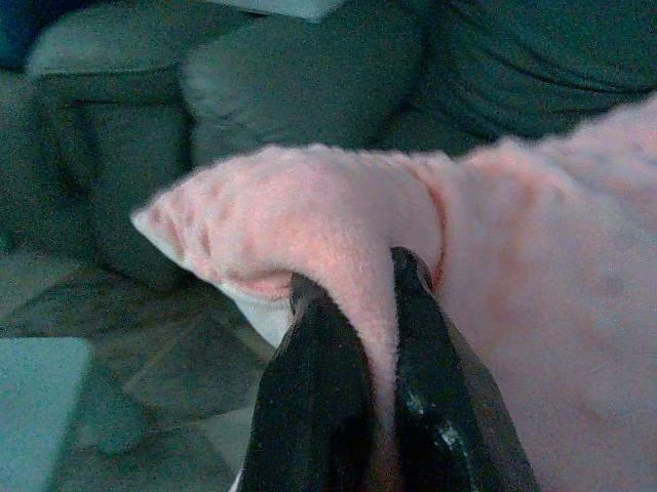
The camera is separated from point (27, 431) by 46 cm.
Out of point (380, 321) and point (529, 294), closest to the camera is point (380, 321).
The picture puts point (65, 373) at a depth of 51 cm.
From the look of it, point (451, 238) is 11 cm from the camera.
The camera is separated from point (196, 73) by 48 cm.
